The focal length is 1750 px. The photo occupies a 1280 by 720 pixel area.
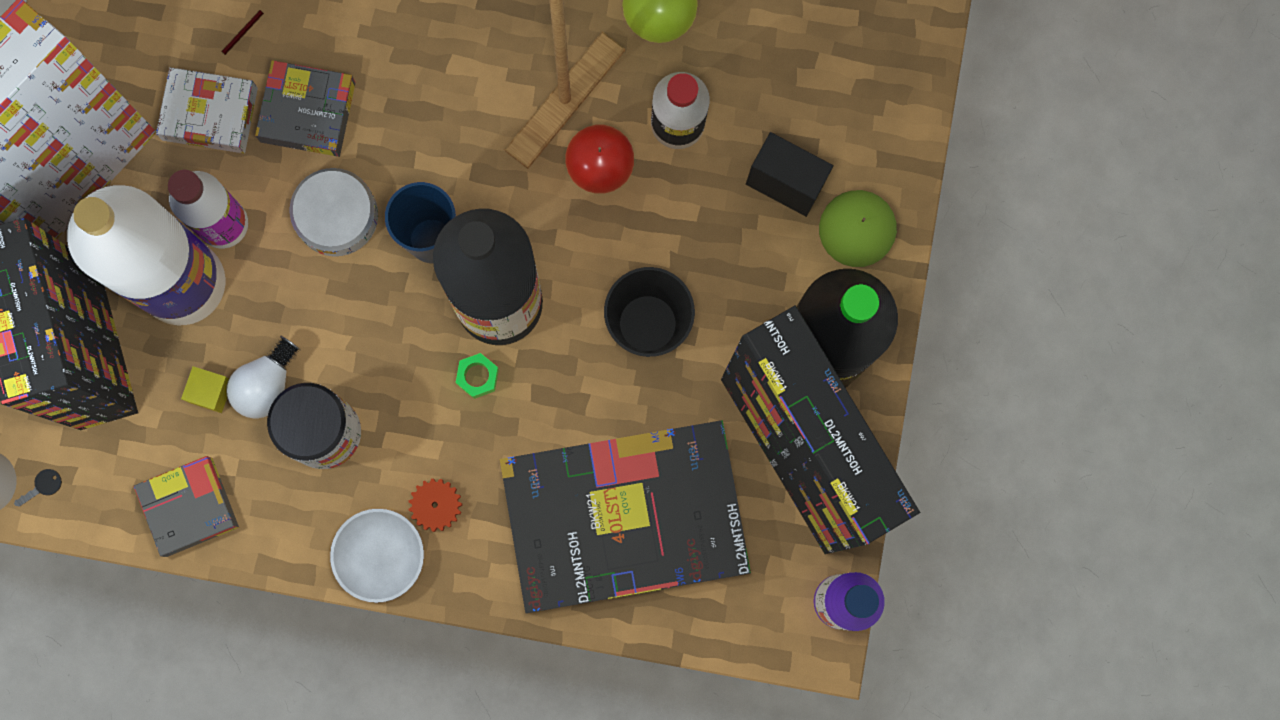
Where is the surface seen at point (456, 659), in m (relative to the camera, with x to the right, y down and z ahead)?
(-0.260, 0.424, 2.477)

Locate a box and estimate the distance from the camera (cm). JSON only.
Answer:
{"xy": [815, 435], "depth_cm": 146.1}

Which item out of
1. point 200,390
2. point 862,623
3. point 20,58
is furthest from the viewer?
point 200,390

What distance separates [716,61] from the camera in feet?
5.930

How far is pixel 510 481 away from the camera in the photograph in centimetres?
171.7

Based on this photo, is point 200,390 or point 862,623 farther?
point 200,390

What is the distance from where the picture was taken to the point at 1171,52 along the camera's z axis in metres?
2.619

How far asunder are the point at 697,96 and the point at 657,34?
10.5cm

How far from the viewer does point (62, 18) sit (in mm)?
1802

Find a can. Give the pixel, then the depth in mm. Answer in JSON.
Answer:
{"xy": [334, 212], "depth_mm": 1743}

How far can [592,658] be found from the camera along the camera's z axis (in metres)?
2.481

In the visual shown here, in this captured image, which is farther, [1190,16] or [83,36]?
[1190,16]

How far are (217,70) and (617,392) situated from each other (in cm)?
52.9

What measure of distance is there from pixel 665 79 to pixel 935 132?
0.973 ft

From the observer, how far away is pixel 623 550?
5.609 feet

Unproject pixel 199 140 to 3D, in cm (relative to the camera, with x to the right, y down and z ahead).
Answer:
(-44.3, -22.1, 175.9)

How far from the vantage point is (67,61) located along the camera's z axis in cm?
152.0

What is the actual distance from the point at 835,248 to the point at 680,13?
283 millimetres

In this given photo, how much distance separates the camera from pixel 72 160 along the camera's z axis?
1.669 meters
